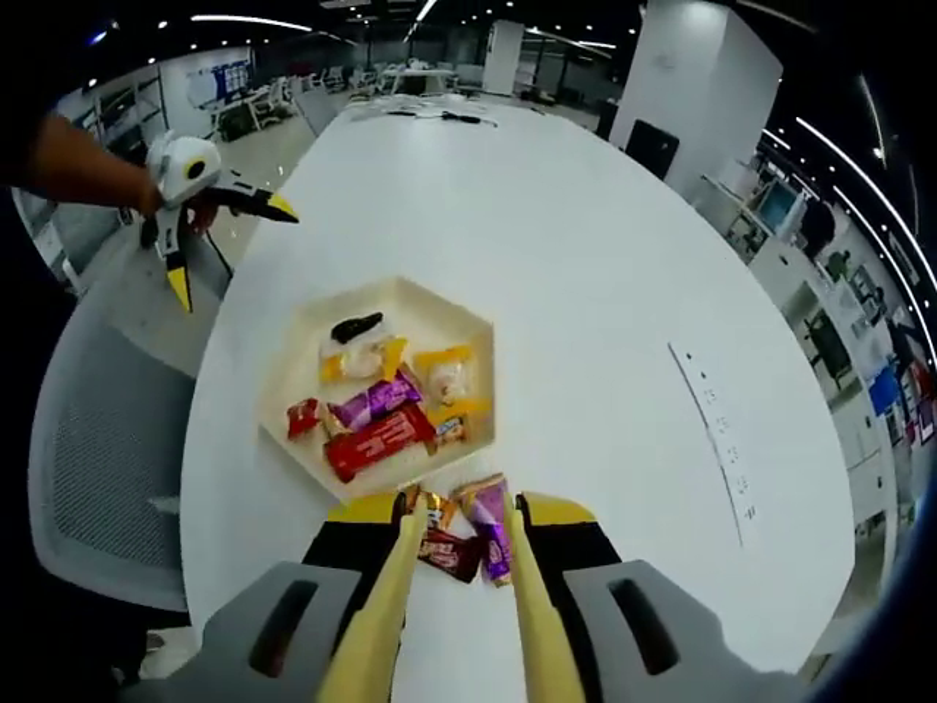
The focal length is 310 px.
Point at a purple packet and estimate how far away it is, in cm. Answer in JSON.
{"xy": [479, 498], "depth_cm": 21.4}
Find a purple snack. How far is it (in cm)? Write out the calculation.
Position in the image: (385, 396)
Edges: (337, 420), (411, 384)
Apparent size = √((411 - 337)² + (420 - 384)²) = 82 px
Real size ≈ 6.8 cm
Depth = focal length × real size / apparent size = 310 × 6.8 / 82 = 25.7 cm
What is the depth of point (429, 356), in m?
0.274
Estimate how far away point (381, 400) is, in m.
0.241
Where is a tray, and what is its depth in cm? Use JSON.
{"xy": [420, 315], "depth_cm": 31.2}
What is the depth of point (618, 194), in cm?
63.3
